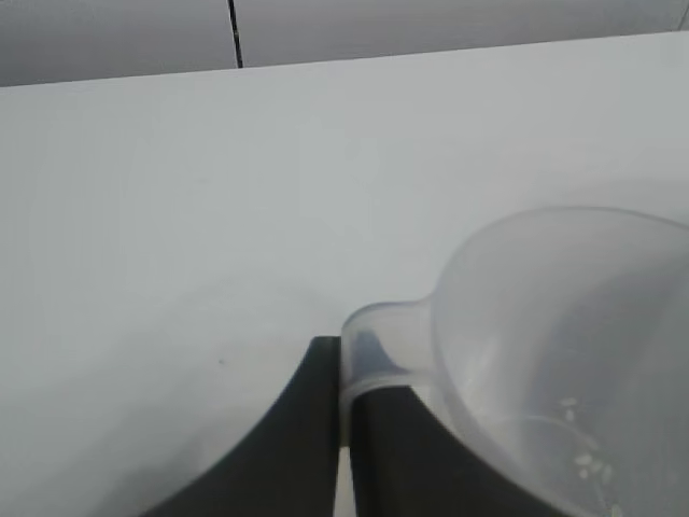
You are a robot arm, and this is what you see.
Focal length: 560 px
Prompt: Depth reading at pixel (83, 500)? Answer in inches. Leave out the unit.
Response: 7.6

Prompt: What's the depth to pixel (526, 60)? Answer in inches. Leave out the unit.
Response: 16.0

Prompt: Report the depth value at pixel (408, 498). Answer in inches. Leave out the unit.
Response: 2.4

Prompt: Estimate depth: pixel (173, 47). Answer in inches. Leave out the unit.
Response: 17.3

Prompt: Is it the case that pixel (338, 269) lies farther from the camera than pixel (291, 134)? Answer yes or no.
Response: No.

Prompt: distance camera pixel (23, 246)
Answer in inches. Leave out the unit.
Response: 11.0

